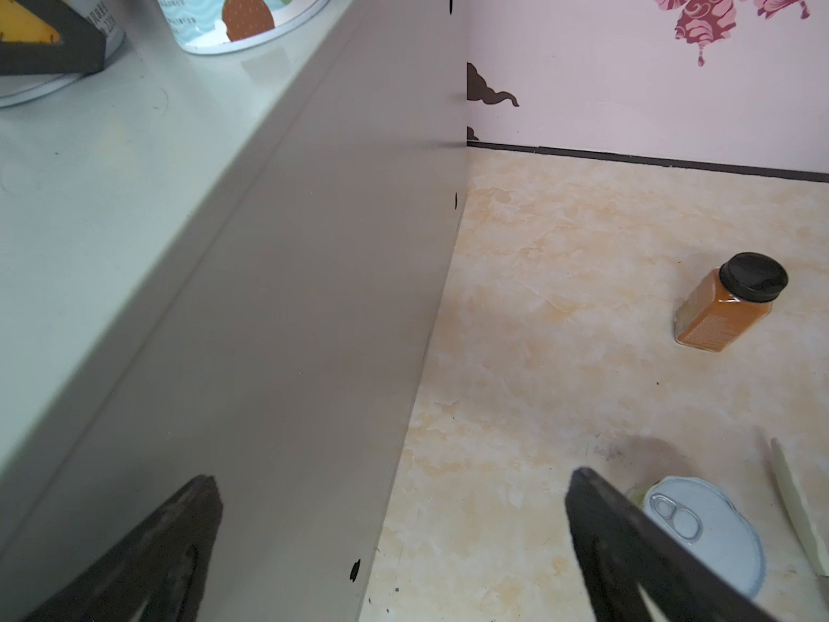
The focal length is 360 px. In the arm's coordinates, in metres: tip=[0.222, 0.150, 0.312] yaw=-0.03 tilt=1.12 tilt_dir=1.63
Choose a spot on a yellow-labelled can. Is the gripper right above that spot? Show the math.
Yellow-labelled can: at (3, 12)
Going straight down, the gripper lands at: (446, 549)
Gap right in the image ≈ -0.133 m
Gap up in the image ≈ 0.142 m
Image right, in the arm's axes = (cos(yaw), sin(yaw)) = (cos(-0.03), sin(-0.03)) = (1.000, -0.030)
Image up, in the arm's axes = (-sin(yaw), cos(yaw)) = (0.030, 1.000)
Move = gap right × image right + gap up × image up = -0.133 × (1.000, -0.030) + 0.142 × (0.030, 1.000) = (-0.129, 0.146) m
Goal = tip + move = (0.222, 0.150) + (-0.129, 0.146) = (0.093, 0.296) m
Length of the move = √((-0.129)² + 0.146²) = 0.195 m
Lined up (within 0.02 m)? 0.195 ≥ 0.02, so no
